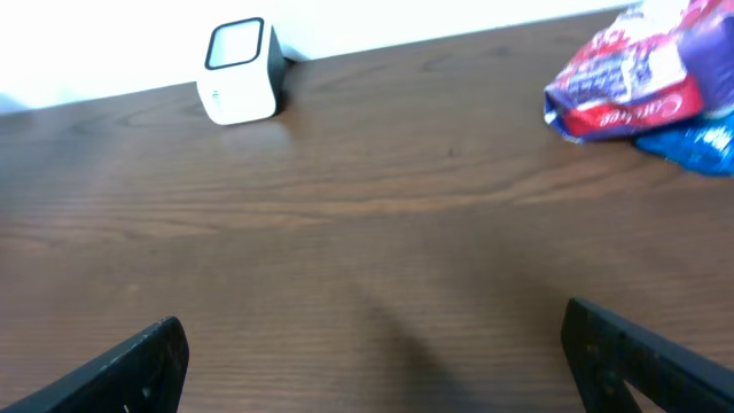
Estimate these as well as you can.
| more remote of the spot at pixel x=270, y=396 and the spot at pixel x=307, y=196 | the spot at pixel x=307, y=196 |
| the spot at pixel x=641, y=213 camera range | 25 cm |
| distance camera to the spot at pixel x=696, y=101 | 24 cm |
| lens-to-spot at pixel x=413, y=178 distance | 32 cm |
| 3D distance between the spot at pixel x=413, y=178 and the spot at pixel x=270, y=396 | 20 cm |
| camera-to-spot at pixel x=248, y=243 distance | 30 cm |
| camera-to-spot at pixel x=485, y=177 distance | 30 cm |
